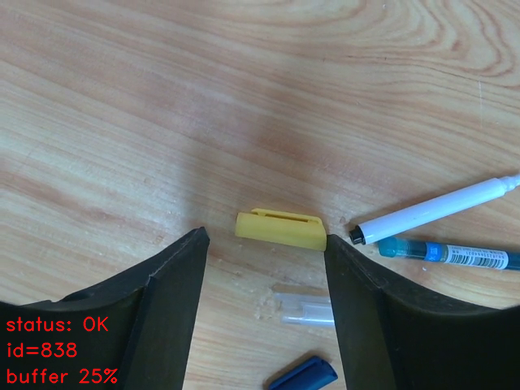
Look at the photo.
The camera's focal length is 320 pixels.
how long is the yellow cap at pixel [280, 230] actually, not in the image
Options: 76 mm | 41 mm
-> 41 mm
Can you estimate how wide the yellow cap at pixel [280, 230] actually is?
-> 14 mm
